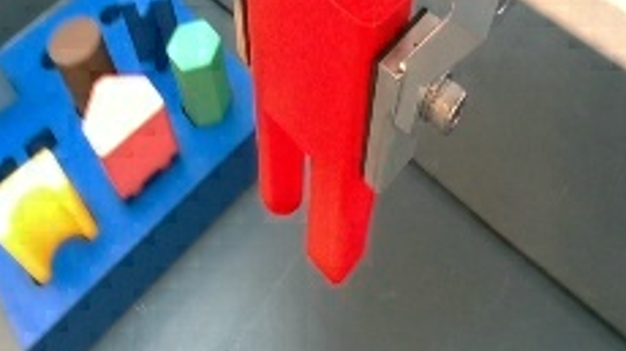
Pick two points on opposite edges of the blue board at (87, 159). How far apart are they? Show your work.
Physical size: about 19.5 cm
Endpoints: (13, 86), (180, 251)
Apparent size = sqrt((180 - 13)^2 + (251 - 86)^2) = 235 px
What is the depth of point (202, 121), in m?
0.352
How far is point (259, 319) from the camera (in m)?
0.336
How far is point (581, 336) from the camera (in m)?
0.322
